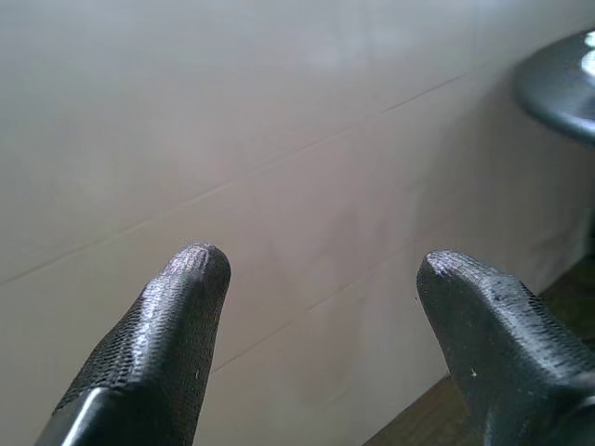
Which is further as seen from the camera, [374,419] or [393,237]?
[374,419]

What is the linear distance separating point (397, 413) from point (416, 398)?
56 mm

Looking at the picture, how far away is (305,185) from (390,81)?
0.544 ft

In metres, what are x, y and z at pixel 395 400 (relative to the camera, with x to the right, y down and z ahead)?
(0.204, 0.380, 0.808)

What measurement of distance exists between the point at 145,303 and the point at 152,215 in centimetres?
31.4

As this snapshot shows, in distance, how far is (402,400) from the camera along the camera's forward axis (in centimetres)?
82.2

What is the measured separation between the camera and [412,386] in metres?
0.82

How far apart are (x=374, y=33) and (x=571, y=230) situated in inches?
32.97

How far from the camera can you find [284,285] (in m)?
0.49

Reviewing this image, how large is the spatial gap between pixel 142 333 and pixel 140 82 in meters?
0.31

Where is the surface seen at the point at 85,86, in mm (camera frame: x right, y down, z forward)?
(-170, -108, 294)

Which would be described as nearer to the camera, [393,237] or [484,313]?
[484,313]

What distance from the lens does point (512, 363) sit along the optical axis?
0.204 ft

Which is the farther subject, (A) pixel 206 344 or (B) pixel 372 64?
(B) pixel 372 64

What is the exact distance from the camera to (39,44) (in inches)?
10.62

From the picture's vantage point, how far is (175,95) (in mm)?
332

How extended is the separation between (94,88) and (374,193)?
352 millimetres

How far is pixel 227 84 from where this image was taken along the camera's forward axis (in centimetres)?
35.3

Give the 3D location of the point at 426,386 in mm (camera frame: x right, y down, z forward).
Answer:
(287, 373, 857)

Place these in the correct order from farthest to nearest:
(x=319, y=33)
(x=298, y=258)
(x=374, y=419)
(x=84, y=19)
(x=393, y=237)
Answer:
(x=374, y=419), (x=393, y=237), (x=298, y=258), (x=319, y=33), (x=84, y=19)

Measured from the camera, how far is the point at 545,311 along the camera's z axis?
0.07 meters

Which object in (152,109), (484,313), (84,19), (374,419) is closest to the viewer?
(484,313)

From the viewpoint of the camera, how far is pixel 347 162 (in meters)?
0.47
